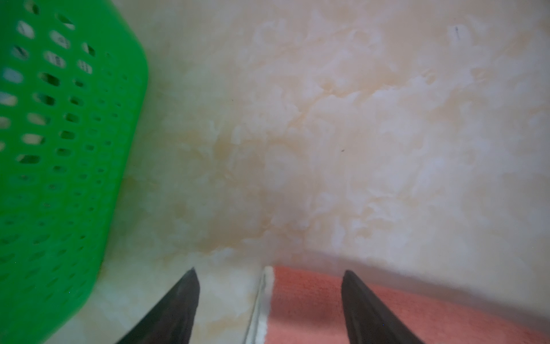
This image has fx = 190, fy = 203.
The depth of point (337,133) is 5.0 inches.
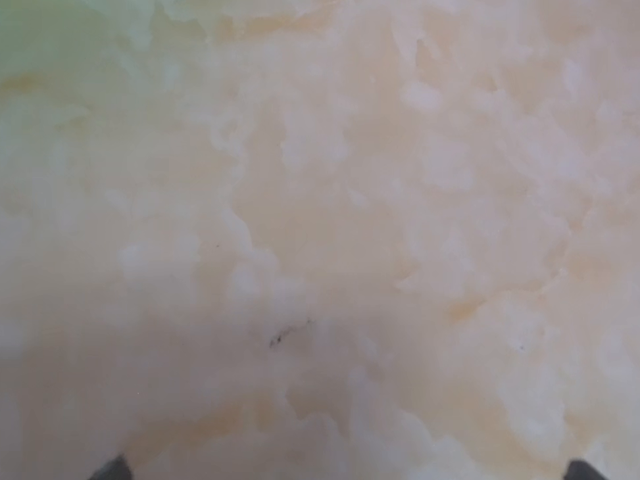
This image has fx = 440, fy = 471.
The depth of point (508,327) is 6.5 inches.
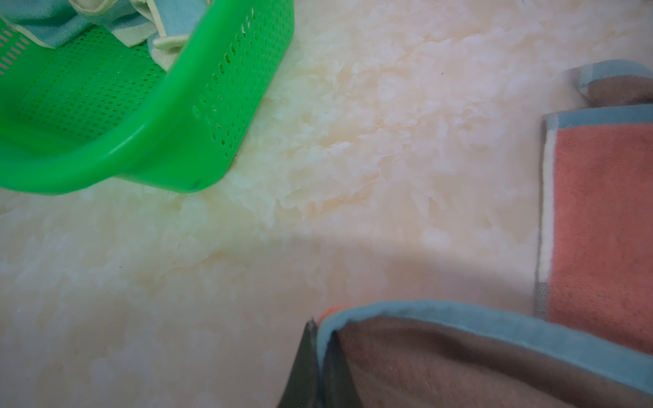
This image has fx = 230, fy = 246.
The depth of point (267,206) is 6.9 inches.
